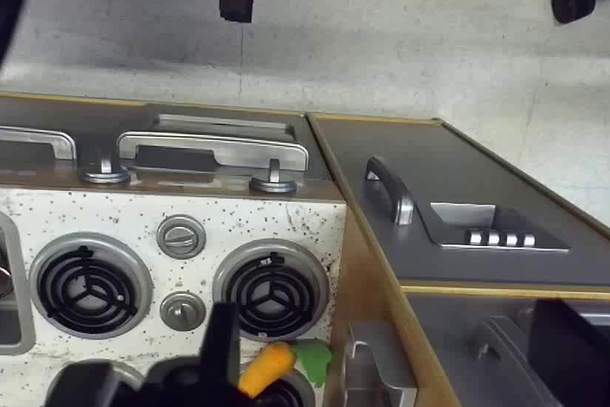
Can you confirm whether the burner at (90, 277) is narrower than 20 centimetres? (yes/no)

Yes.

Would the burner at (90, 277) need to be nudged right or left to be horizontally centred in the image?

Right.

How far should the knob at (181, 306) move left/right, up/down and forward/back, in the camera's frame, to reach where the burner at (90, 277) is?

Left by 9.5 centimetres, up by 3.6 centimetres, back by 2.9 centimetres.

